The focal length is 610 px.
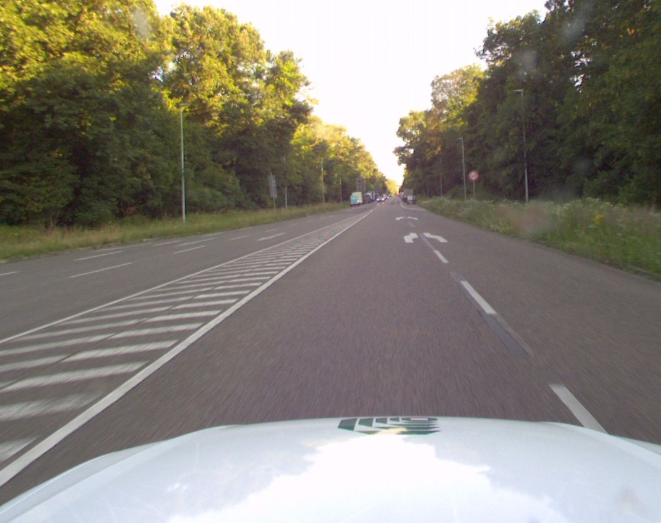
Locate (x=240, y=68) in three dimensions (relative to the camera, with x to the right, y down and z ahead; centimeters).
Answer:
(-898, -1925, 6026)

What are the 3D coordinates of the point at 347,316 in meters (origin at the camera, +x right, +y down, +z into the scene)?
(0.25, 0.69, 8.09)

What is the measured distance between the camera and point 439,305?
8.76 m

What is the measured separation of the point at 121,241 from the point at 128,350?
81.6 feet

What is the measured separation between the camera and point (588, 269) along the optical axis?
12365 millimetres

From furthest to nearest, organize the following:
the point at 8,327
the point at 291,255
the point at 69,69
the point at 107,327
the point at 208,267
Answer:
1. the point at 69,69
2. the point at 291,255
3. the point at 208,267
4. the point at 8,327
5. the point at 107,327

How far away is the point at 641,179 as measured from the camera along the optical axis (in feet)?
78.4

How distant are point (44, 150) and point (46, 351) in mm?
29416

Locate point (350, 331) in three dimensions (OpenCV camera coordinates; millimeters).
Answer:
(259, 789, 7322)

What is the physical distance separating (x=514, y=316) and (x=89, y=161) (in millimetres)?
33193

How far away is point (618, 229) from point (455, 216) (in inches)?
1146

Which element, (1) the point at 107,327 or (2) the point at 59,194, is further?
(2) the point at 59,194

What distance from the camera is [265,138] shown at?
5996 cm

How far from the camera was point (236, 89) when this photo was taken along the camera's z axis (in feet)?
194

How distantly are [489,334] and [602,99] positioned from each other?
27310 mm

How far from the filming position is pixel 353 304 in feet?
29.5

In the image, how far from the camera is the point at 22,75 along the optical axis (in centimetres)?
3116

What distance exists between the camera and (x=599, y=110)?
2990 centimetres

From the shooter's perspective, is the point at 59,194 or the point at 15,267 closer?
the point at 15,267

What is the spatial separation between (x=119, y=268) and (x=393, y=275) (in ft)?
28.5

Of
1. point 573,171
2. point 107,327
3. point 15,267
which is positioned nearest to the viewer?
point 107,327

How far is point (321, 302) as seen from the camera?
9.28 meters

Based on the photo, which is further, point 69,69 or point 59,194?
point 59,194
